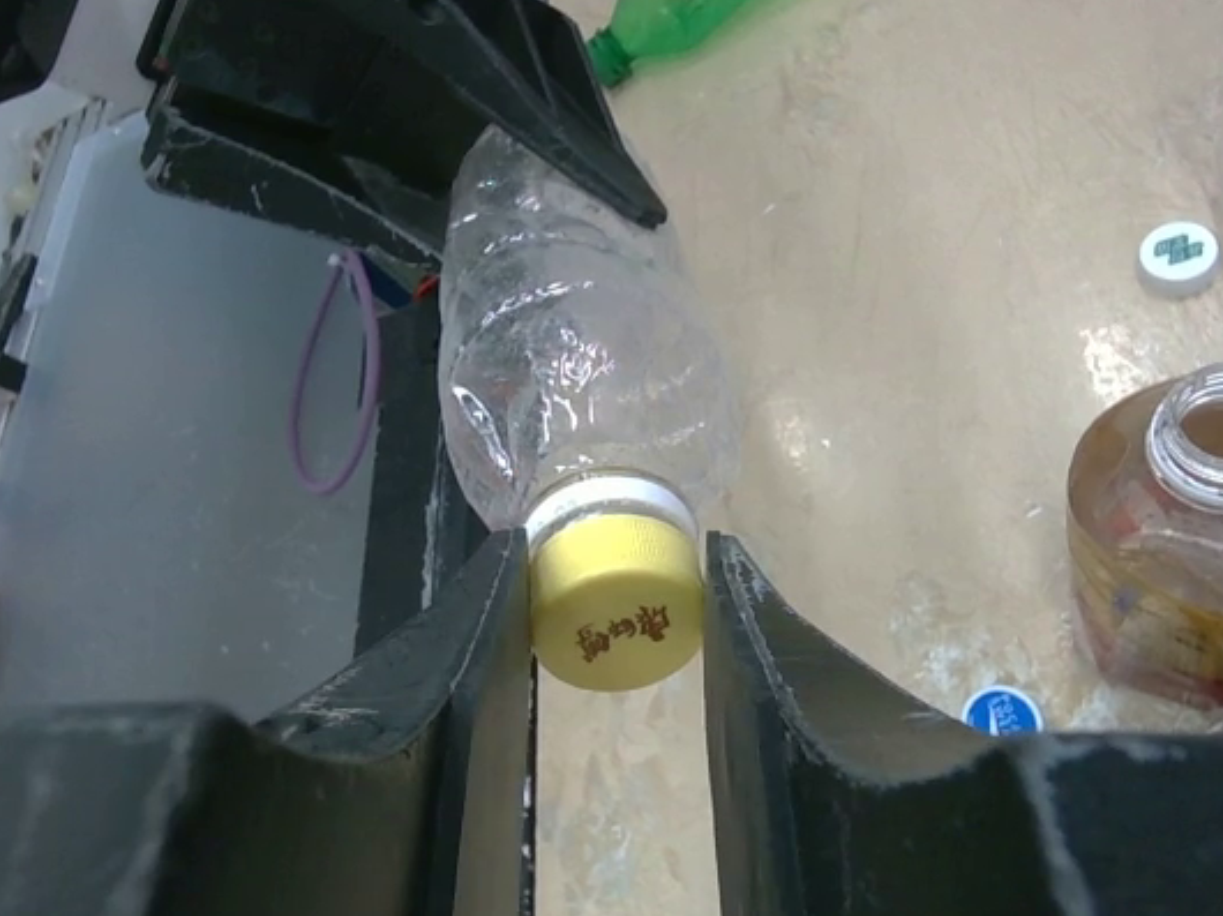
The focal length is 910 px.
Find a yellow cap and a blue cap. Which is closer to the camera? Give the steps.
Yellow cap: pixel (614, 580), depth: about 13.7 cm
Blue cap: pixel (998, 709), depth: about 33.7 cm
Compare the depths: 13.7 < 33.7
Closer to the camera: yellow cap
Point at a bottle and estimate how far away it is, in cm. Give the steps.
Pixel: (582, 374)
Edges: (451, 453), (719, 346)
Apparent size = sqrt((719 - 451)^2 + (453 - 346)^2) = 289 px
True size: about 5.9 cm
Depth = focal length * true size / apparent size = 910 * 5.9 / 289 = 18.6 cm
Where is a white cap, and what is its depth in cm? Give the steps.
Pixel: (1178, 252)
Edges: (1180, 222), (1180, 296)
Apparent size = 296 - 222 = 74 px
True size: about 3.2 cm
Depth = focal length * true size / apparent size = 910 * 3.2 / 74 = 39.4 cm
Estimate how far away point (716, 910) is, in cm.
36.8
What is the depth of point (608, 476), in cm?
15.3
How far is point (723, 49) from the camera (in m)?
0.555
